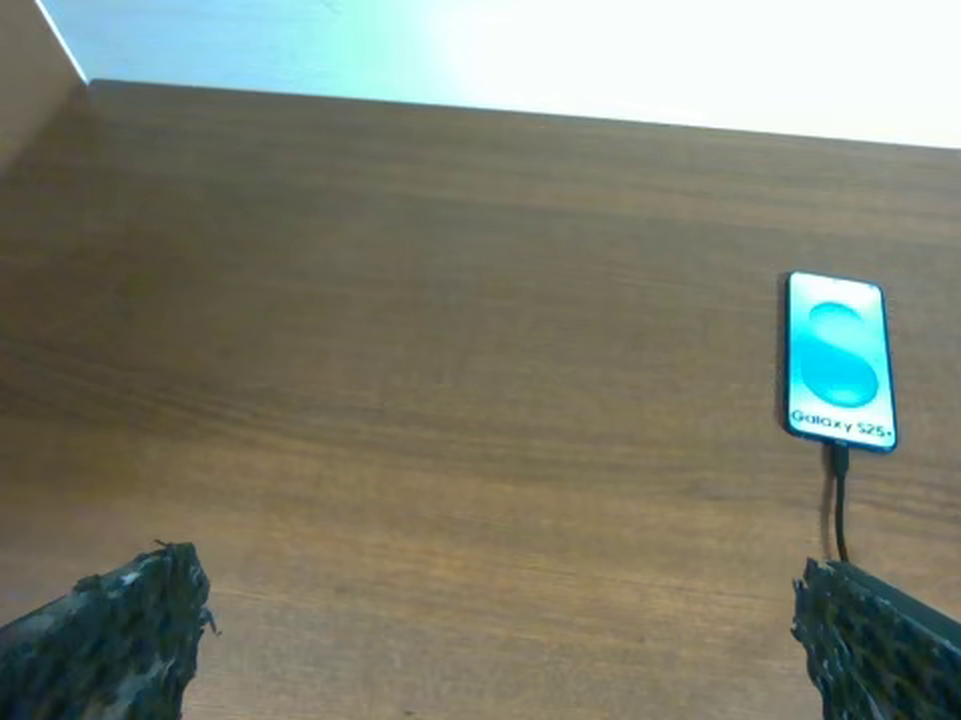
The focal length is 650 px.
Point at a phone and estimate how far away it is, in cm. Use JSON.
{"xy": [839, 411], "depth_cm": 46.5}
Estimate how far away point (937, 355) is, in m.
0.50
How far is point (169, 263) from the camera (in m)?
0.56
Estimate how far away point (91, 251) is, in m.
0.57
